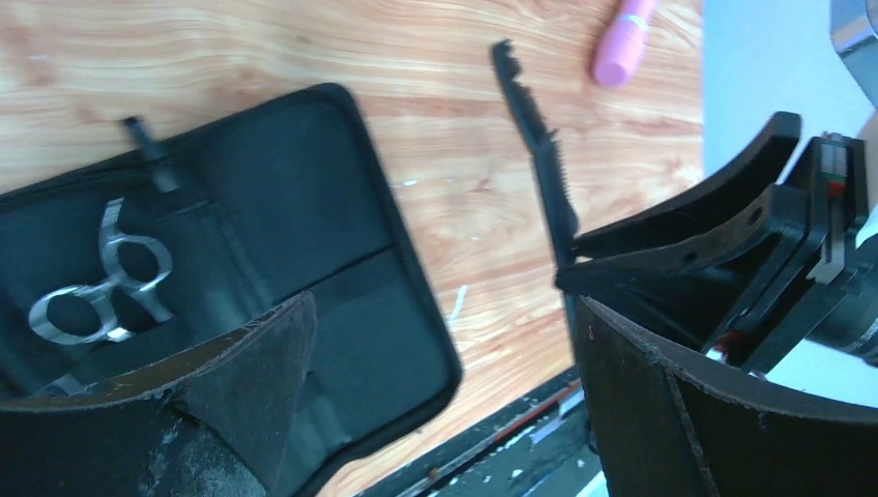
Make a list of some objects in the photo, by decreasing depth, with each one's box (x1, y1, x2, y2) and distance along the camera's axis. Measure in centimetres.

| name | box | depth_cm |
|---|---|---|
| pink bottle | [592, 0, 657, 87] | 44.2 |
| scissors | [28, 198, 173, 345] | 20.1 |

